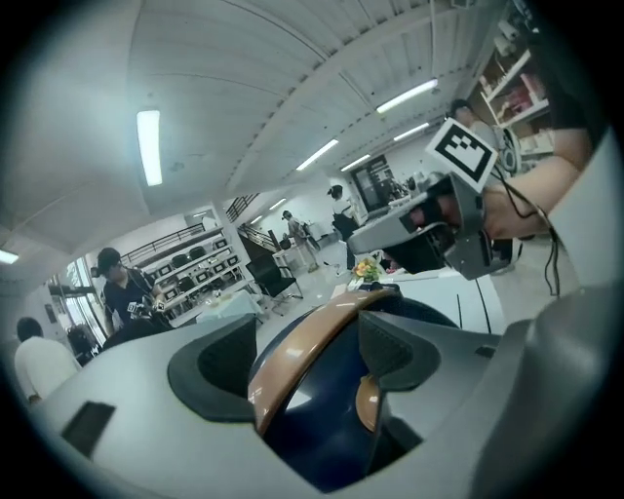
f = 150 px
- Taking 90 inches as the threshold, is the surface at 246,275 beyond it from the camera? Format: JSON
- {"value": true}
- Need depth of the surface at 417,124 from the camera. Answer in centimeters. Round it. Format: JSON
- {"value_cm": 313}
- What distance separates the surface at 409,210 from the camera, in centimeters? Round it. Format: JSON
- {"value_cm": 13}
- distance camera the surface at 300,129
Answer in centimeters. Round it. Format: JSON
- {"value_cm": 235}
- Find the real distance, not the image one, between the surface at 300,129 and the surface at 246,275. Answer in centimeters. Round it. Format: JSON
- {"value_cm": 325}
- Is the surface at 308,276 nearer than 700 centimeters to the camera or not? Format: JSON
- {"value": true}
